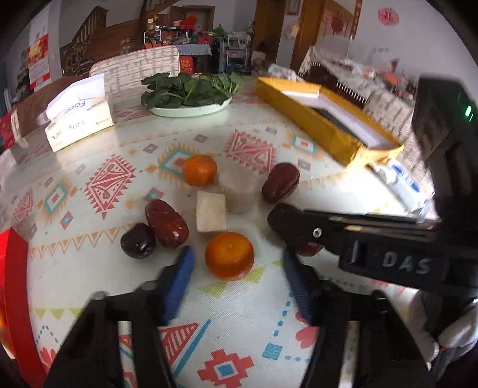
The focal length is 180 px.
Find the true width of the large date. Answer in inches. No need to be exact. Digits only.
=> 1
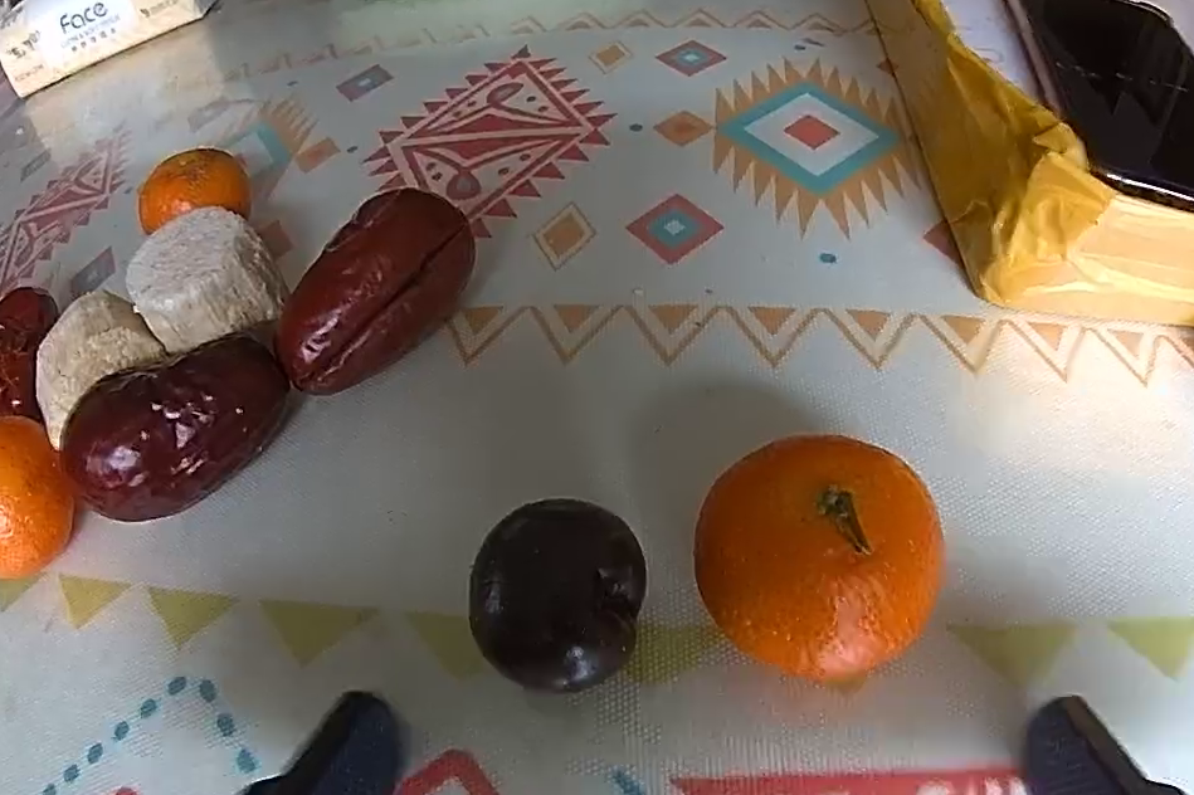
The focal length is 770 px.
Find the true width of the dark plum. Answer in inches. No need to be exact. Digits only.
=> 1
